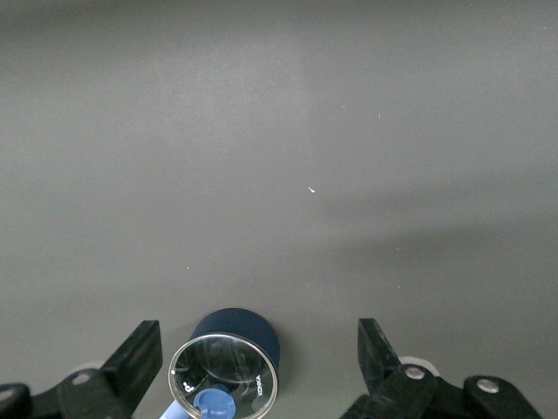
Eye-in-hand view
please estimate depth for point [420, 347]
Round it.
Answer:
It's about 57 centimetres away.
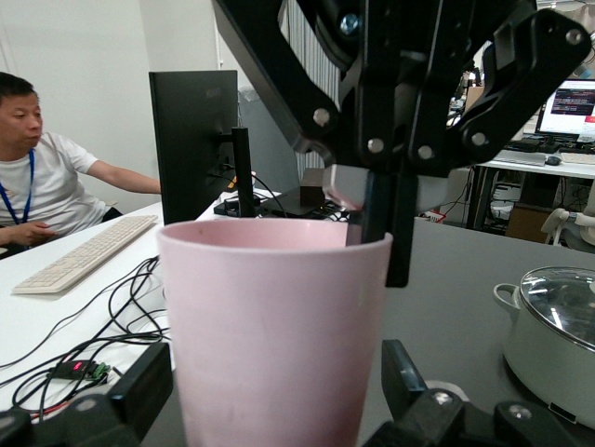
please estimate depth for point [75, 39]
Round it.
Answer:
It's about 197 centimetres away.
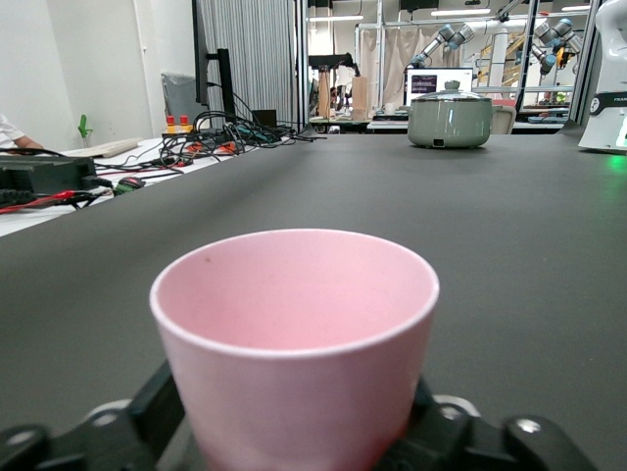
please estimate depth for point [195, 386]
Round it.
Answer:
It's about 9 centimetres away.
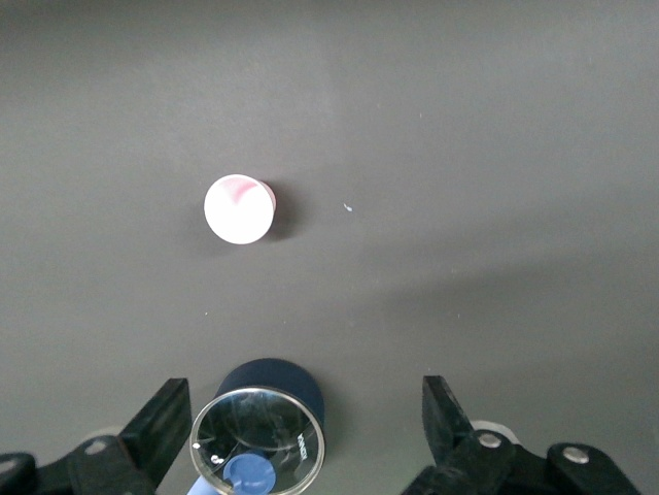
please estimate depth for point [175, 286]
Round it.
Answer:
It's about 55 centimetres away.
